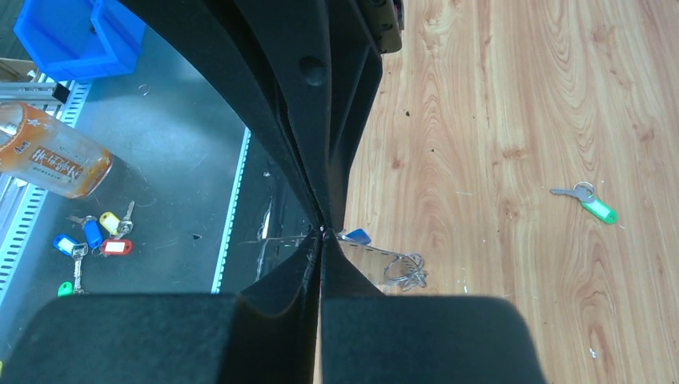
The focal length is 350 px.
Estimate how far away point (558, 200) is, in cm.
46.6
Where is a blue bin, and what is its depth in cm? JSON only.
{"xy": [81, 35], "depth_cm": 67.8}
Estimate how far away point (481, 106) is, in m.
0.532
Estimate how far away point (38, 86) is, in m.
0.644
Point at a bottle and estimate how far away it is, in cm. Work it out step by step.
Location: (50, 156)
Endpoints: (36, 184), (60, 122)
Apparent span = sqrt((60 - 36)**2 + (184 - 122)**2) = 66 px
Physical span ~ 9.7 cm
Depth = focal length * physical span / apparent span = 350 * 9.7 / 66 = 51.4 cm
